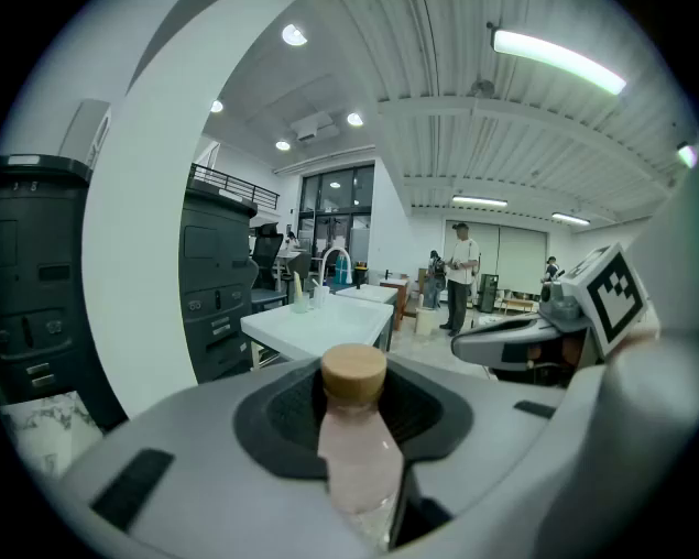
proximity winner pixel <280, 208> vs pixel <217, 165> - pixel <217, 165>
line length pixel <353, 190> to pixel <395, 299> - 4.75 metres
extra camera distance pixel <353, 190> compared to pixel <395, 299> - 3.50 metres
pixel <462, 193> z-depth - 2.90 metres
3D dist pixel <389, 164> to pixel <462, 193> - 1.94 metres
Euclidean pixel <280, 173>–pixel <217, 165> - 2.54 metres
